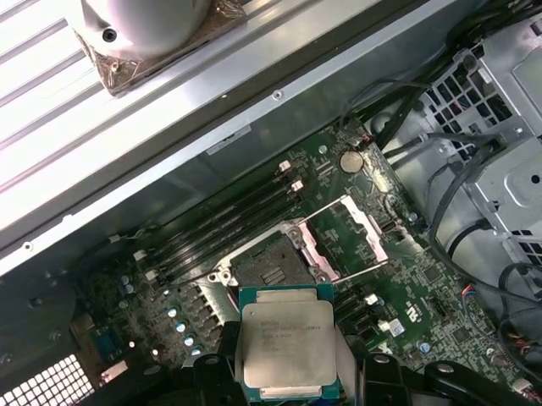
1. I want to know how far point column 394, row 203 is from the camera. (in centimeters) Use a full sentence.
Point column 394, row 203 sits 30.3 cm from the camera.
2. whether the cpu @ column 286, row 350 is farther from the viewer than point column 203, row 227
no
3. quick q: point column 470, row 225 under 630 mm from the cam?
yes
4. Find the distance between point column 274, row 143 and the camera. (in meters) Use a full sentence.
The distance from the camera to point column 274, row 143 is 0.270 m.
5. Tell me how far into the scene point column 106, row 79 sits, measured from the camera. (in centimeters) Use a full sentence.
Looking through the camera, point column 106, row 79 is about 33.1 cm away.
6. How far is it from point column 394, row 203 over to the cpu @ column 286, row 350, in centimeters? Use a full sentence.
The Euclidean distance from point column 394, row 203 to the cpu @ column 286, row 350 measures 19.5 cm.
